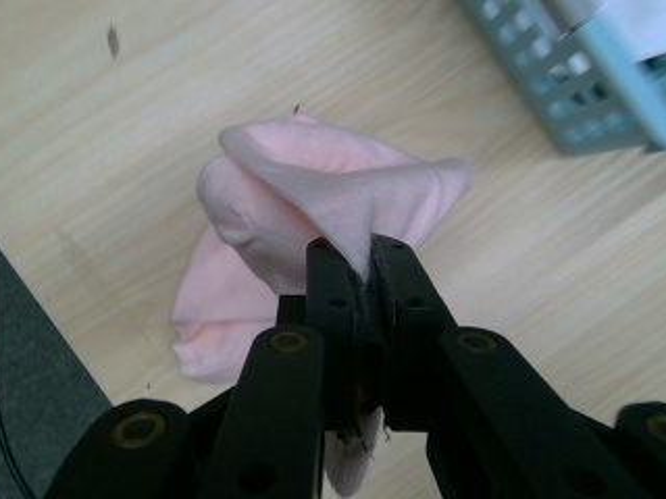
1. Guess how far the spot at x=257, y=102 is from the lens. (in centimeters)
24.0 cm
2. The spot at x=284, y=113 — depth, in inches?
9.5 in
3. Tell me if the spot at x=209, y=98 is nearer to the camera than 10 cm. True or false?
false
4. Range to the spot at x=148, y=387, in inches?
9.5 in
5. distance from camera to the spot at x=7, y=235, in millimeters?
232 mm
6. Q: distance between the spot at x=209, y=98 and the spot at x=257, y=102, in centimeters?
2.5 cm
